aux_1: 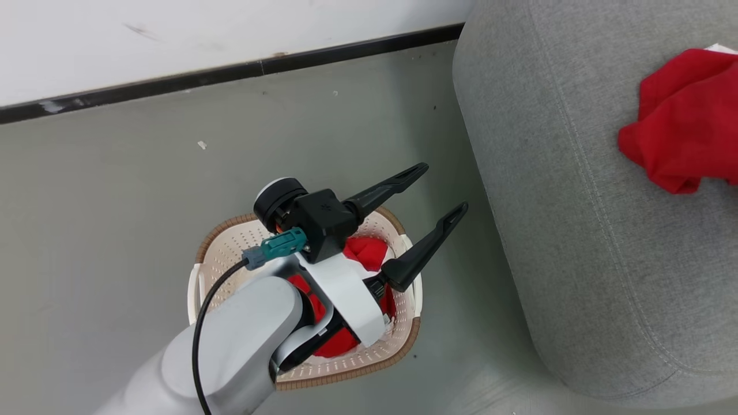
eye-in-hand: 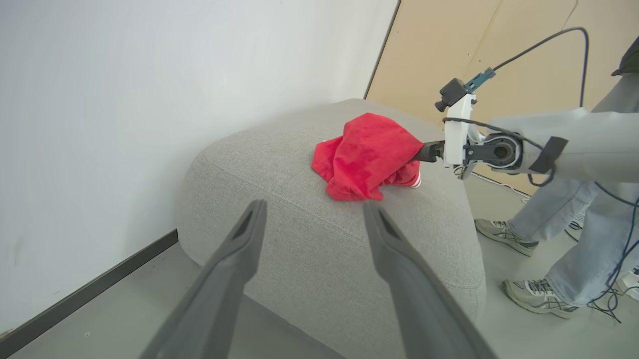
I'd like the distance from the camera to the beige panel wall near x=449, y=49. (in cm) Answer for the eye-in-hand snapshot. 157.0
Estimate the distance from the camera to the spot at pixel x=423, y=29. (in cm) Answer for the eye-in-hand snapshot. 157.0
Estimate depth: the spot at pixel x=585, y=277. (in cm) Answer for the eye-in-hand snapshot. 71.0
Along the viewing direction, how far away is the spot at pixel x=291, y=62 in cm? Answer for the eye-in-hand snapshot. 75.7
